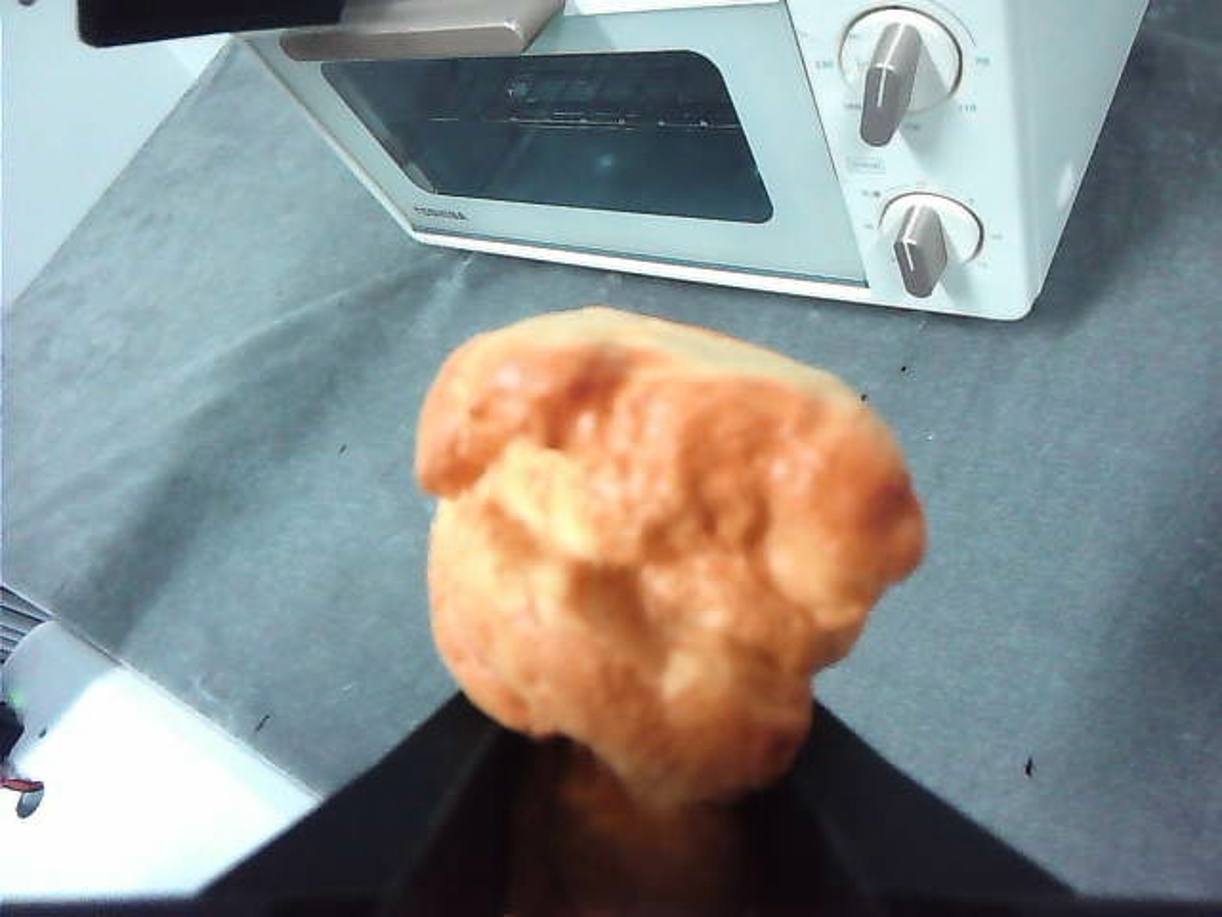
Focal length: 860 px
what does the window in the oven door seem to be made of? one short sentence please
it looks like it's made of glass.
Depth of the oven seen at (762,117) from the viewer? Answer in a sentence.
I'd say 31 centimetres.
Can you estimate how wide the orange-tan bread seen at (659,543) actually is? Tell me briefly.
Best guess: 5 centimetres.
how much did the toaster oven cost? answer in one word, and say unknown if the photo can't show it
unknown
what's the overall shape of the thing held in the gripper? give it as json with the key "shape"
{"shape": "irregular and lumpy"}
